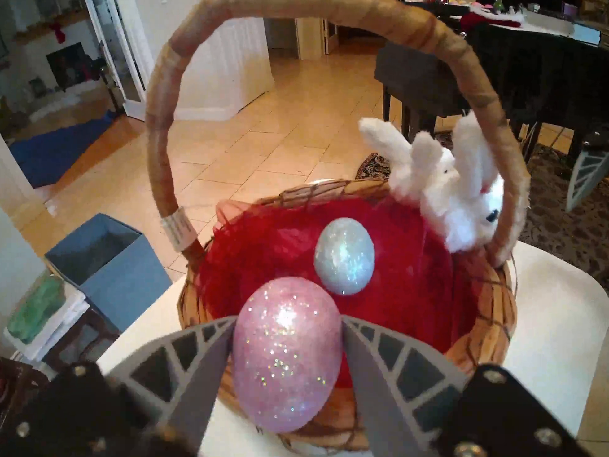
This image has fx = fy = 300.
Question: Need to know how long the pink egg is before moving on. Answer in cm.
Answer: 6.1

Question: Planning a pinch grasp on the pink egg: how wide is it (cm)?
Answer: 4.3

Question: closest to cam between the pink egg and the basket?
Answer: pink egg

